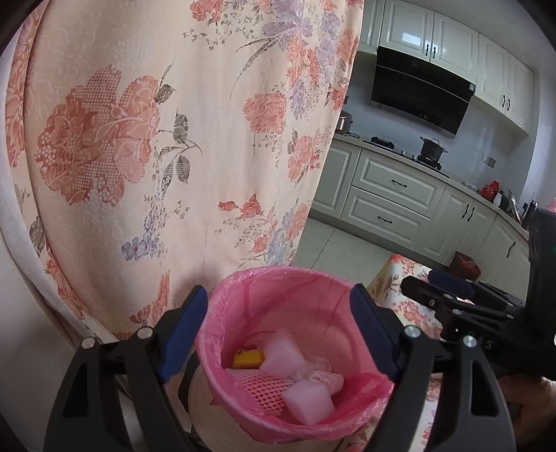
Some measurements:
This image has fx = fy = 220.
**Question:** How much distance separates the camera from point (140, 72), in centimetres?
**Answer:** approximately 10.1 cm

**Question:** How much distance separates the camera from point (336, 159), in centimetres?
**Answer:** approximately 168.2 cm

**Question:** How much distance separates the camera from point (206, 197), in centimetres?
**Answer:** approximately 27.2 cm

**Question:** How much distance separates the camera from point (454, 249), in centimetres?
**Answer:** approximately 143.3 cm

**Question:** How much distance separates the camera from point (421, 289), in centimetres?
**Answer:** approximately 14.7 cm

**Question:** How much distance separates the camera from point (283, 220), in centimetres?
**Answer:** approximately 54.8 cm

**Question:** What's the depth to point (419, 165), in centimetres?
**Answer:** approximately 136.5 cm

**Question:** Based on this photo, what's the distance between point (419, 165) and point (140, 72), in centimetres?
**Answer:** approximately 175.1 cm

